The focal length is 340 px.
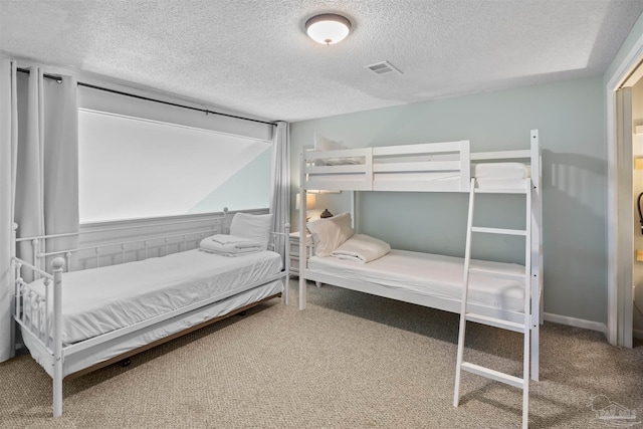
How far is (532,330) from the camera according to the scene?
2400 millimetres

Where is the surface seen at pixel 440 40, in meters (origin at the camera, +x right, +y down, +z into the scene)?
(0.86, -1.25, 2.46)

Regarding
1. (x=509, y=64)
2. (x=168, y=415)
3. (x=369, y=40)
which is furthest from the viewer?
(x=509, y=64)

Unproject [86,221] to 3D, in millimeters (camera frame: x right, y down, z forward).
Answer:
(-2340, 70, 3410)

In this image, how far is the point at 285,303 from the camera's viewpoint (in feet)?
13.1

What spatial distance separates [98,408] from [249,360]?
3.31 ft

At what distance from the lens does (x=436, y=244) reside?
4.15 metres

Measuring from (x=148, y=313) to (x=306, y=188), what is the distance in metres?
1.91

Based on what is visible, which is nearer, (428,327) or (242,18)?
(242,18)

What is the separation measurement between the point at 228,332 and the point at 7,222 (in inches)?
77.5

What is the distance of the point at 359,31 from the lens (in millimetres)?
2318

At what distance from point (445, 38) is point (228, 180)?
3.51 metres

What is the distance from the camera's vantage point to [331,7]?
200 cm

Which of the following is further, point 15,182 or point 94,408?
point 15,182

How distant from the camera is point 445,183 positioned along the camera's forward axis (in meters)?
2.80

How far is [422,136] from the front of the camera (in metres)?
4.21

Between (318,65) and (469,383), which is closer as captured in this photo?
(469,383)

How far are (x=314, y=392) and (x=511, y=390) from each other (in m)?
1.34

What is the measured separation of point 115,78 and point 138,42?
102cm

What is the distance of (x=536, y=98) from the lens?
3.48 m

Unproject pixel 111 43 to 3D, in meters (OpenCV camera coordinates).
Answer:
(-1.53, -1.24, 2.49)

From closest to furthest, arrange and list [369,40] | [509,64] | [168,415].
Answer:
[168,415] → [369,40] → [509,64]

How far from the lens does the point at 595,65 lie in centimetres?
293
